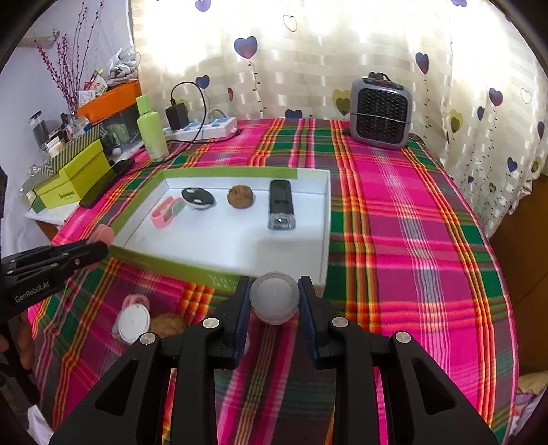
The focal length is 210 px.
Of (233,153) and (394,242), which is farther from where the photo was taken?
(233,153)

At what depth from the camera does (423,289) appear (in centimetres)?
15.1

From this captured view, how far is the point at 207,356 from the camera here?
0.205 feet

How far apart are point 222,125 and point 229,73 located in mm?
190

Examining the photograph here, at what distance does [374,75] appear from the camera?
14.27 inches

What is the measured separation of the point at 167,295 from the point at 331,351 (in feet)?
0.54

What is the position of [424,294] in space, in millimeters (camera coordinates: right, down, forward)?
(137, 58, 147)

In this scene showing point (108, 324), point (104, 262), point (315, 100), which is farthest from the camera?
point (315, 100)

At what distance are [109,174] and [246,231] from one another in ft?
1.31

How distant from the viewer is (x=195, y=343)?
65 millimetres

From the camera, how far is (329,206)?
186 mm

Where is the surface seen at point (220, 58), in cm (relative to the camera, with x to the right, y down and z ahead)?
(-14.0, -46.6, 41.8)

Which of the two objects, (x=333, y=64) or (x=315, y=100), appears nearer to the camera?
(x=333, y=64)

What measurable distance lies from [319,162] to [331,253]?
0.572 ft

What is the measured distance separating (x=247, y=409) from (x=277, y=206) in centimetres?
18.3

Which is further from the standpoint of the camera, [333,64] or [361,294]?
[333,64]

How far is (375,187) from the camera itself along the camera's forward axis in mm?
257

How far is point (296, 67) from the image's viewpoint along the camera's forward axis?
0.41m

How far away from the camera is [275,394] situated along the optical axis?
0.372 ft

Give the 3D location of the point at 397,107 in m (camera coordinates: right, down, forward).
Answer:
(0.217, -0.213, 0.274)

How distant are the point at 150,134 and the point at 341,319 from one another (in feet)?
1.49

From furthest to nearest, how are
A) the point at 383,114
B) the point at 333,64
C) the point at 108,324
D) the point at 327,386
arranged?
the point at 333,64, the point at 383,114, the point at 108,324, the point at 327,386

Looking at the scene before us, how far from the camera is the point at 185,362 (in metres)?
0.06
